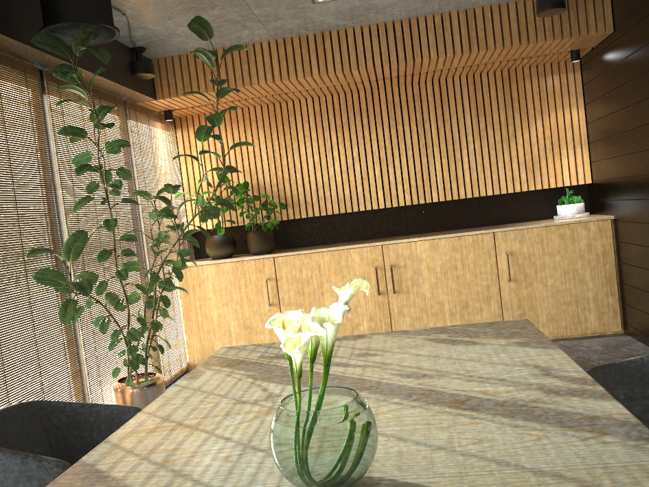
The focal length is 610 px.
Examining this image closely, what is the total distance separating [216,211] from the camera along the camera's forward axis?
5.14 meters

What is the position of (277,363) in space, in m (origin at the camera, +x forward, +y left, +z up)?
(3.13, 0.24, -0.61)

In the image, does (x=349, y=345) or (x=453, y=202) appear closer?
(x=349, y=345)

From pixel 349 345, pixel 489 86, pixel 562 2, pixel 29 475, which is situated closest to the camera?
pixel 29 475

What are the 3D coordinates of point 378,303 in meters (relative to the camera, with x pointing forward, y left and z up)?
(6.82, -0.61, -0.68)

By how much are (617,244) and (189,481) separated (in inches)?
231

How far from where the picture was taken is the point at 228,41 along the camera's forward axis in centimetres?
613

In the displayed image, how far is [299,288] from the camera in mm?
6921

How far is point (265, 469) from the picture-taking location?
181 centimetres

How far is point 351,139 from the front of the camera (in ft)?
24.1

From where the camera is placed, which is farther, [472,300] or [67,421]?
[472,300]

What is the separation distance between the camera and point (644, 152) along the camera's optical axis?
5461mm

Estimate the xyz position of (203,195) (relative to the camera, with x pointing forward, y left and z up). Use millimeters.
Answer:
(7617, 1511, 601)

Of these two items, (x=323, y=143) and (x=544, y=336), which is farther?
(x=323, y=143)

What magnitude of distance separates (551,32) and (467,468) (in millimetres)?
5337

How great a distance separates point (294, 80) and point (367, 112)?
146cm

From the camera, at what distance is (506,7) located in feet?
19.5

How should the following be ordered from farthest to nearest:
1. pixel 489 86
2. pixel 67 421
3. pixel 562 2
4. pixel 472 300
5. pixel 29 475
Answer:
pixel 489 86 → pixel 472 300 → pixel 562 2 → pixel 67 421 → pixel 29 475

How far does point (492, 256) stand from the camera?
663 centimetres

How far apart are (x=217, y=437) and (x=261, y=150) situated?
223 inches

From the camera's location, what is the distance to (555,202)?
7287 millimetres

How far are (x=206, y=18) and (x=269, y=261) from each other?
2729mm

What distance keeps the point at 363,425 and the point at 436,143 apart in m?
6.02
